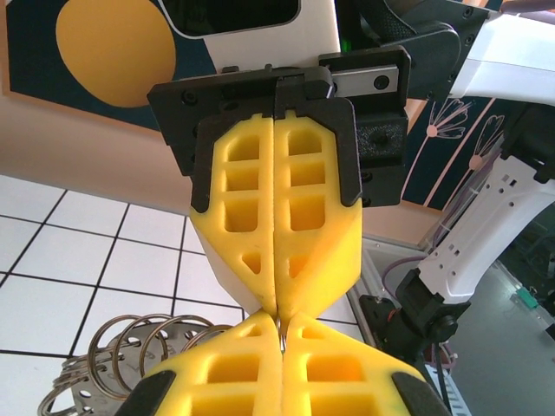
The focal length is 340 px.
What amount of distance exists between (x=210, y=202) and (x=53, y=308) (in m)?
0.401

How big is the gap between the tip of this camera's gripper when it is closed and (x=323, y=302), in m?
0.016

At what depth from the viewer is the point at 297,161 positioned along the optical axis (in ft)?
0.347

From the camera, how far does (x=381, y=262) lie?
0.764 m

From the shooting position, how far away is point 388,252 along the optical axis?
0.795 metres

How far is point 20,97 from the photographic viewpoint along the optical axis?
0.560 m

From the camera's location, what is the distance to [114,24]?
1.707 feet

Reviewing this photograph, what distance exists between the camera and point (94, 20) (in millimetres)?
514

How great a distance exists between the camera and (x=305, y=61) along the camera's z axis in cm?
13.6

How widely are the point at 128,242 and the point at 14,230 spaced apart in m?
0.148

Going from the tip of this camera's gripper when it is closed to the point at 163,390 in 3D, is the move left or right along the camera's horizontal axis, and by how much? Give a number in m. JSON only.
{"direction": "left", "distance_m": 0.021}

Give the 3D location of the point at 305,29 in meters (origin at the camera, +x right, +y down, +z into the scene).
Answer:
(0.011, -0.066, 0.124)

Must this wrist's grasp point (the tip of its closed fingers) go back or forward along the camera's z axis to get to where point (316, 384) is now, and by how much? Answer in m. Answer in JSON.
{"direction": "back", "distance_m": 0.033}

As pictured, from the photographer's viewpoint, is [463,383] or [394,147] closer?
[394,147]

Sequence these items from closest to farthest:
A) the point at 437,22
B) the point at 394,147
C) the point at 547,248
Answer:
1. the point at 394,147
2. the point at 437,22
3. the point at 547,248

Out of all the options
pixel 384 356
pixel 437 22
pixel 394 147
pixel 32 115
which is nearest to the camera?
pixel 384 356

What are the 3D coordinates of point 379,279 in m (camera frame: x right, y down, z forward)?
(0.209, 0.141, 0.692)

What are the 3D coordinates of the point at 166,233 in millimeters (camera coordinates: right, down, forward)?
(-183, 40, 578)

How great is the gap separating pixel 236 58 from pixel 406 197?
72.4 centimetres

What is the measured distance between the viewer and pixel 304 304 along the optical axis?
9.3 centimetres

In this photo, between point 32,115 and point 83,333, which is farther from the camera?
point 32,115

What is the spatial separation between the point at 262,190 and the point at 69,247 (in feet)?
1.569

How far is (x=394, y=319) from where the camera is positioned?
0.533 metres

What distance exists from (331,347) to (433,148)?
741 millimetres

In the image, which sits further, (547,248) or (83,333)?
(547,248)

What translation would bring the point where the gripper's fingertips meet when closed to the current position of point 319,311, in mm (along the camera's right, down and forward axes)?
(12, -4, 8)

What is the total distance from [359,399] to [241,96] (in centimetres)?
11.0
